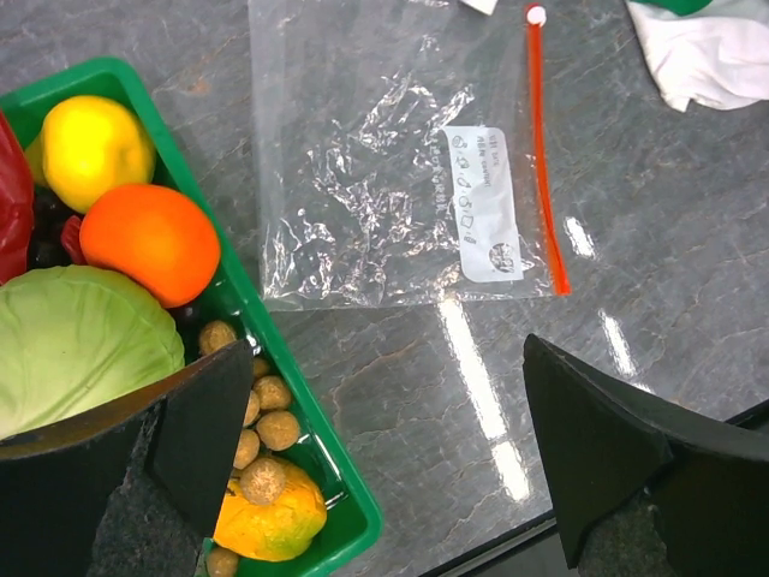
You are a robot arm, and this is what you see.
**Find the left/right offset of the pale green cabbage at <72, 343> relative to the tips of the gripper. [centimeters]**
About 14.6 cm to the left, I think.

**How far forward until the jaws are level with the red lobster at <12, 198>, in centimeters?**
13.8 cm ahead.

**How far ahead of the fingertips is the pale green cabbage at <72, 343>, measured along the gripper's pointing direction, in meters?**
0.038 m ahead.

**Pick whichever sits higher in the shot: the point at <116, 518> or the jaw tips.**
The jaw tips are higher in the shot.

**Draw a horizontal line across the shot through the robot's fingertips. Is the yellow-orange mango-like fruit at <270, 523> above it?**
No.

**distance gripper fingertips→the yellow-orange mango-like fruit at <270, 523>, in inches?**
The yellow-orange mango-like fruit at <270, 523> is 8.6 in away.

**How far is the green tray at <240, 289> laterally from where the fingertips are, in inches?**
About 3.8 in to the left.

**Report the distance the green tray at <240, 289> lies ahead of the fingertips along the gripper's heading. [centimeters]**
About 11.8 cm.

